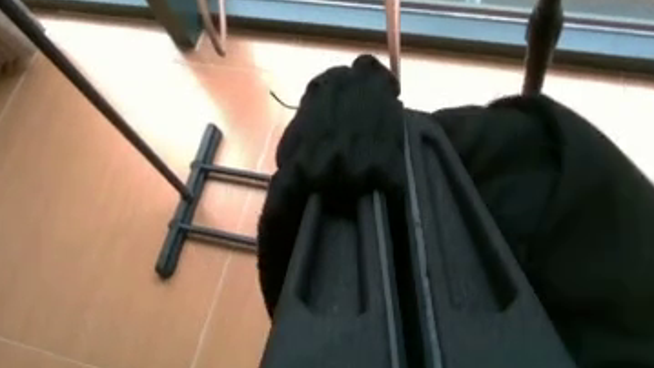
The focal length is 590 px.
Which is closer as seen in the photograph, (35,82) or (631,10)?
(631,10)

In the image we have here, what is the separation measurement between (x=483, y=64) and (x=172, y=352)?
975mm

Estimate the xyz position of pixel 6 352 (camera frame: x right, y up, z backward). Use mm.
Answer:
(-728, -382, -1382)

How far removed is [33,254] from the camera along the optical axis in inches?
57.78

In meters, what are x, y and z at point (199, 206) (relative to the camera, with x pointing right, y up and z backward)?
(-0.301, -0.053, -1.430)

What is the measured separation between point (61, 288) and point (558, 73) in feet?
4.188

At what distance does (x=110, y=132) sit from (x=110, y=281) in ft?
1.331

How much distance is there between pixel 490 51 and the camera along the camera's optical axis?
1.406 m

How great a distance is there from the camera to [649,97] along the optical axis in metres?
1.317

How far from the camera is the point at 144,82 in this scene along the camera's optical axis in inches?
63.20

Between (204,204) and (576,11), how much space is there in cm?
97.8

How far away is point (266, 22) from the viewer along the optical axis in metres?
1.540

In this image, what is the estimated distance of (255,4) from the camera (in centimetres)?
155.3

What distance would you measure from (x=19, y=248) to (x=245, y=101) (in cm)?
66.3

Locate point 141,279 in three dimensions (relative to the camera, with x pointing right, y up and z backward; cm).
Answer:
(-42.5, -21.8, -138.7)

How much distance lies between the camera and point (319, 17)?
1495 millimetres

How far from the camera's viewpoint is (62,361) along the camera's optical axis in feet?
4.415

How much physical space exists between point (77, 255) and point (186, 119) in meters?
0.423

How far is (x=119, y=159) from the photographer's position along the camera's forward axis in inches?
60.21
